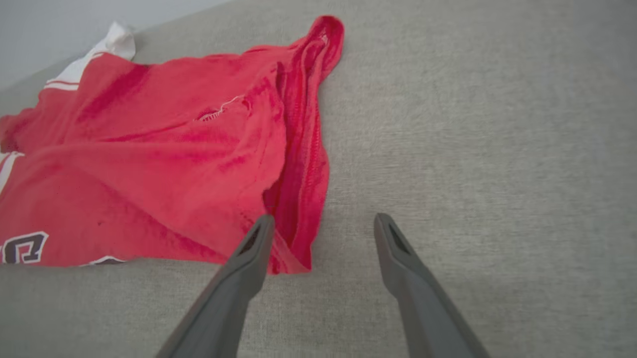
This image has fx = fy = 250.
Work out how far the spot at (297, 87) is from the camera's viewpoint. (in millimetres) 172 millimetres
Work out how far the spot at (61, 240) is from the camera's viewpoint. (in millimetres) 182 millimetres
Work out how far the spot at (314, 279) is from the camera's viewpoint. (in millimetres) 143 millimetres
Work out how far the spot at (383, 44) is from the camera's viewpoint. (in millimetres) 191 millimetres
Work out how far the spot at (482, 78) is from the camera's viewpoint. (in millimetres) 161 millimetres
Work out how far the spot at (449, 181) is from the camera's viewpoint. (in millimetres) 142 millimetres
